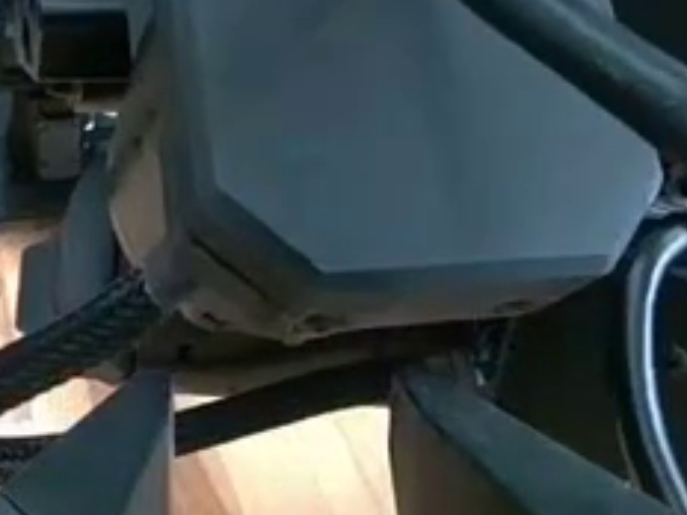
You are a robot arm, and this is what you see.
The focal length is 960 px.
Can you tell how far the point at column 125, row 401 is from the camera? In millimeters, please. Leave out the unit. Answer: 91
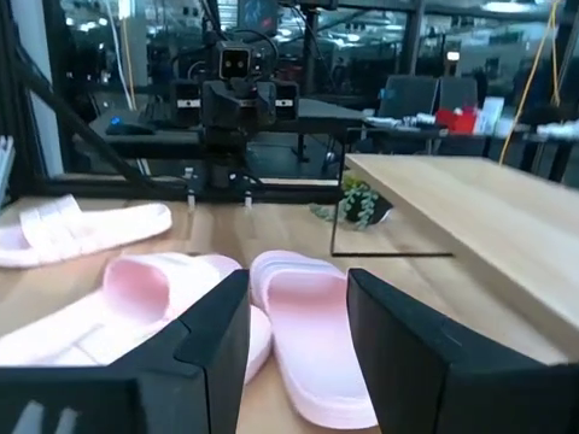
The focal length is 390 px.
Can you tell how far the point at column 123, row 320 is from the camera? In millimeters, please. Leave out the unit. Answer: 348
